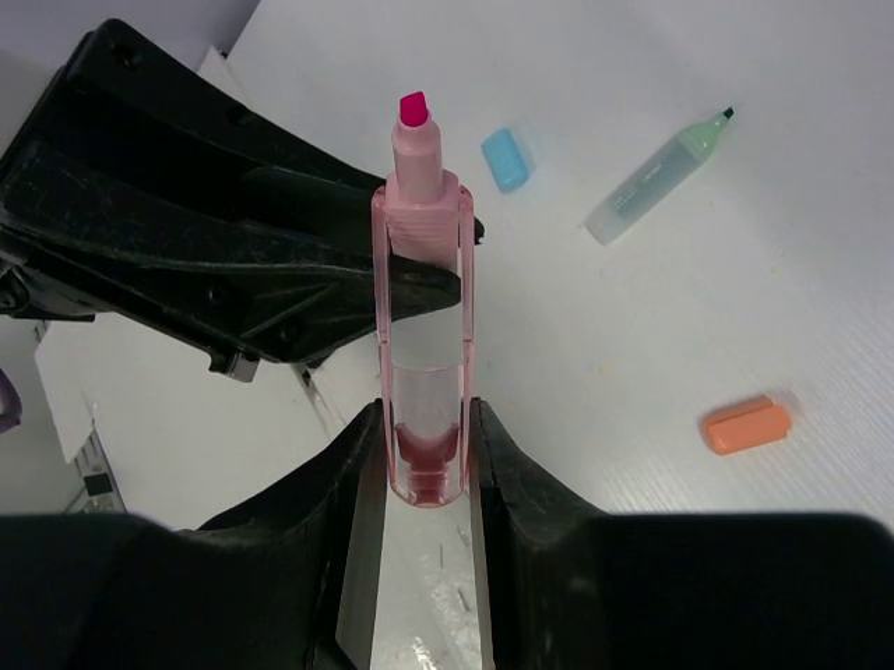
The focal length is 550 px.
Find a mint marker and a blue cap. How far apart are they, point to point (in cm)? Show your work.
Mint marker: at (660, 180), depth ≈ 33.7 cm
Blue cap: at (503, 157), depth ≈ 39.6 cm
Gap in the image plane ≈ 9.6 cm
Depth gap = 39.6 − 33.7 = 5.9 cm
Straight-line distance = √(gap in the image plane² + depth gap²) = √(9.6² + 5.9²) = 11.3 cm
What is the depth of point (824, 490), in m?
0.296
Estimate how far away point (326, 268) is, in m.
0.161
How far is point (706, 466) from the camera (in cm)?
33.0
